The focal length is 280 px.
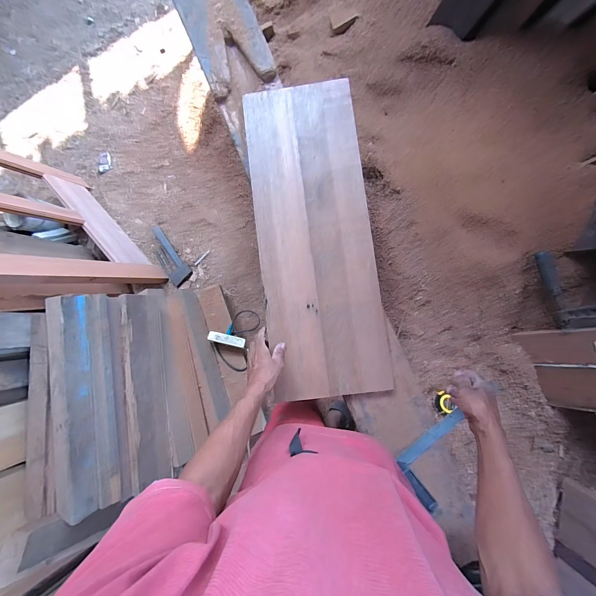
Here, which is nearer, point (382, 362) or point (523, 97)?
point (382, 362)

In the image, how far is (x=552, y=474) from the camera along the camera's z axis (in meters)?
0.84

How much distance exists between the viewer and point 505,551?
0.36 metres

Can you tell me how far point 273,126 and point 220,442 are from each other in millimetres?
725

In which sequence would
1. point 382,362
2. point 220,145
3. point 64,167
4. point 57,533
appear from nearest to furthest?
1. point 382,362
2. point 57,533
3. point 220,145
4. point 64,167

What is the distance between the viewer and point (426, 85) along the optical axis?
86.3cm

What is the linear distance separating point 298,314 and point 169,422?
28.39 inches

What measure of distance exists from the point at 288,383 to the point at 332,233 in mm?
375

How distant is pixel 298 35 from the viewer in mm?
1106

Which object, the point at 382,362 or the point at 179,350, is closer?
the point at 382,362

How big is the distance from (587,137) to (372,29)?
73.9 centimetres

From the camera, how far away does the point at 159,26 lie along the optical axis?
63.25 inches

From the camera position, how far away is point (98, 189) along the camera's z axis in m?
1.56

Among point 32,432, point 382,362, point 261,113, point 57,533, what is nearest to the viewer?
point 382,362

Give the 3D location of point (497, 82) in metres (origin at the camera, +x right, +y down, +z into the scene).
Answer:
(0.527, -0.569, 0.746)

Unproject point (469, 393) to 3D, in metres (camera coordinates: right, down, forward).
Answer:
(0.323, 0.179, 0.531)

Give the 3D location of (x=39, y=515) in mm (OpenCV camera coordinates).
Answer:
(-805, 676, 880)

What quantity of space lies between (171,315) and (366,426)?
0.86 m

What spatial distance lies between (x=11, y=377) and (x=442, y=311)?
142.4 cm

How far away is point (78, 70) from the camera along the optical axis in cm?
165.4

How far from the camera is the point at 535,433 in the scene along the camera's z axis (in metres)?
0.86

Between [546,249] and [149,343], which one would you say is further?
[149,343]

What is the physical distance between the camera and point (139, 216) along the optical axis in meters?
1.52
